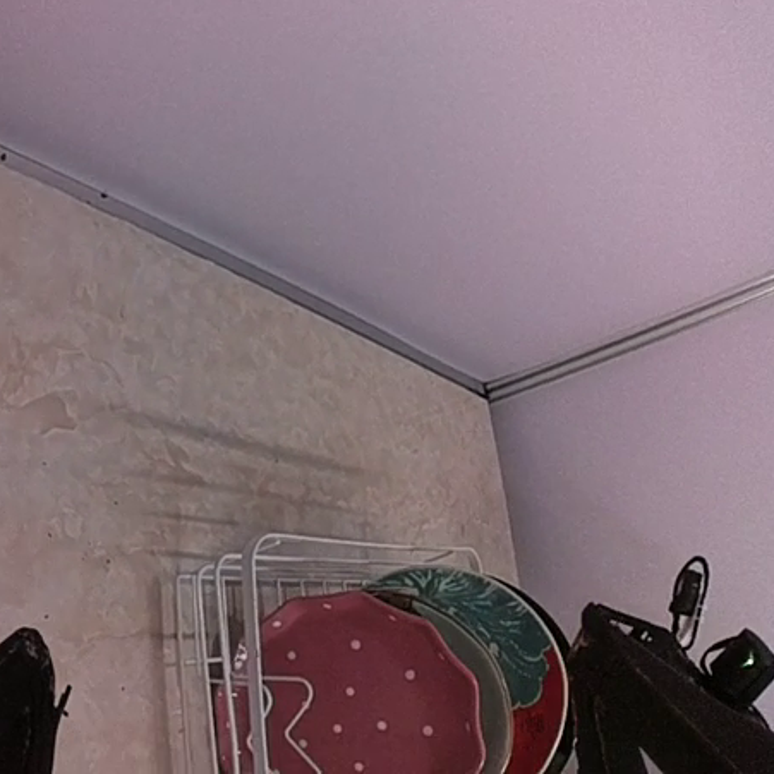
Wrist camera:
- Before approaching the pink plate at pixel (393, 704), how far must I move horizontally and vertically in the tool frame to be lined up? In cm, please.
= right 6.0; down 27.1
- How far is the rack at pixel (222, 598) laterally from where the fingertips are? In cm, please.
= left 6.0
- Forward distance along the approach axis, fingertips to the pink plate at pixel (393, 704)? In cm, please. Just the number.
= 15.7
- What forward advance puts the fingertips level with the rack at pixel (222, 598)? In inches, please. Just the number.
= 9.9
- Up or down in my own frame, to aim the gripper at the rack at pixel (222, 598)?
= down
